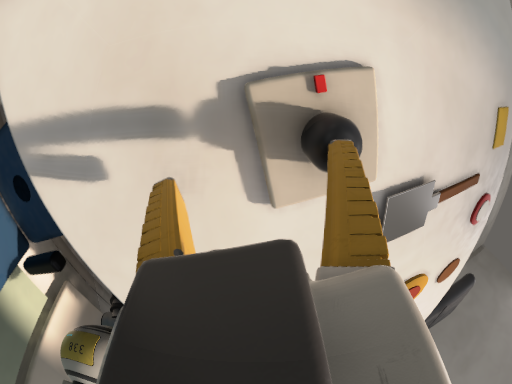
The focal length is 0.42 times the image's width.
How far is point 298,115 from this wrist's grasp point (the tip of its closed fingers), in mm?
67

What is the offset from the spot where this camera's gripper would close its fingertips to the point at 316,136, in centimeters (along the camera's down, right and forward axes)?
(-3.0, 5.1, -0.4)

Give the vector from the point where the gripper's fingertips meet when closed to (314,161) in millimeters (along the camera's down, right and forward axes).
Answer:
(-11, 52, 8)

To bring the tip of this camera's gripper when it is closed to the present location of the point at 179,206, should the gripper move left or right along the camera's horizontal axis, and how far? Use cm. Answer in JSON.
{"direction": "left", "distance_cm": 4.7}

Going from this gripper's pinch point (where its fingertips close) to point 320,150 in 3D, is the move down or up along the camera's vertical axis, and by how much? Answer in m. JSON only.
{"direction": "up", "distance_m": 0.018}

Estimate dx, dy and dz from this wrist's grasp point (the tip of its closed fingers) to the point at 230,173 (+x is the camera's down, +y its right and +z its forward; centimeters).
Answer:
(-0.4, -2.2, 4.4)

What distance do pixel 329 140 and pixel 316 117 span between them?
1.20 inches

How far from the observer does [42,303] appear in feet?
2.245

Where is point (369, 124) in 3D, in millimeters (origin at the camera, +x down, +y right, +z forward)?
(-68, 115, 191)

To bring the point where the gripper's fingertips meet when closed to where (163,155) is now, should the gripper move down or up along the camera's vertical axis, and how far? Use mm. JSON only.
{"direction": "up", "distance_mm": 20}

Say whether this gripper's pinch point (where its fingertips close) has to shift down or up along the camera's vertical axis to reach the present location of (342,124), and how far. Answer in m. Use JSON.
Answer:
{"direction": "up", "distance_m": 0.039}

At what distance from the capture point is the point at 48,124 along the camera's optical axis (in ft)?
0.497

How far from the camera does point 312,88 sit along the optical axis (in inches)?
6.67

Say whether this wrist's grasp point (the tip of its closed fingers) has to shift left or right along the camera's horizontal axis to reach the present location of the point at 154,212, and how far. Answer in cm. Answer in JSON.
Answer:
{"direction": "left", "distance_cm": 5.7}

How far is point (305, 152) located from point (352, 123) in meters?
0.050

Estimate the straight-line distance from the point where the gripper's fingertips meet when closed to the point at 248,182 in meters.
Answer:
0.052

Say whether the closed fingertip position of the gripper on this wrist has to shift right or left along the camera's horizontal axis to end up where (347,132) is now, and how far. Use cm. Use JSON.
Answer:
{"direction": "right", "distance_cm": 7.6}

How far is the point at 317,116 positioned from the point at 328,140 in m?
0.031

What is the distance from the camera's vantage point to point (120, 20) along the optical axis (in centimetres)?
12.3

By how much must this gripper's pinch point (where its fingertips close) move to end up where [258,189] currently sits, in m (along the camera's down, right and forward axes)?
(0.012, 0.005, 0.057)
